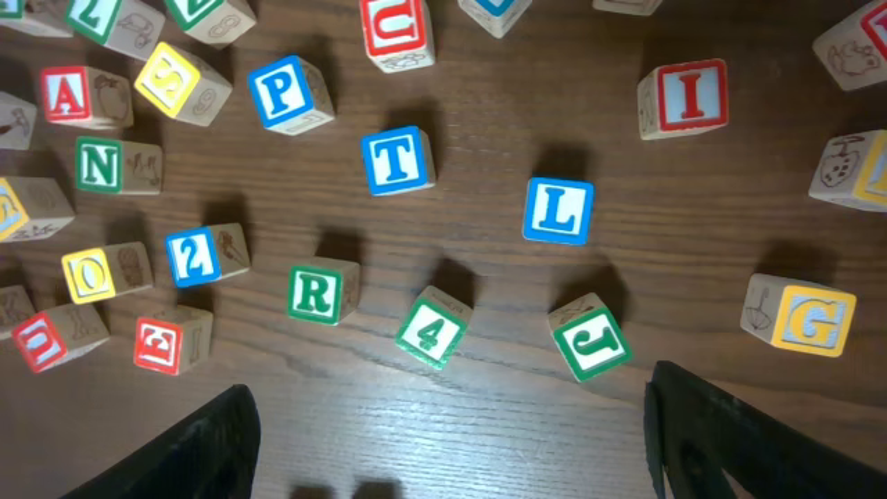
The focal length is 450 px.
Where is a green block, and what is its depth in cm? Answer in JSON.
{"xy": [100, 151], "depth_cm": 25.0}
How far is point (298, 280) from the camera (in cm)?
24.0
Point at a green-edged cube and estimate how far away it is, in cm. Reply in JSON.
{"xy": [435, 326], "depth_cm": 23.2}
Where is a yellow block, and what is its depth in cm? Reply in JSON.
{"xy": [85, 264], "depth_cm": 25.9}
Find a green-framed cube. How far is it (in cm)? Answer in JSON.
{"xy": [325, 277], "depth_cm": 23.8}
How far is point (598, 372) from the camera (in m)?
0.222
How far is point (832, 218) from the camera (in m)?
0.225
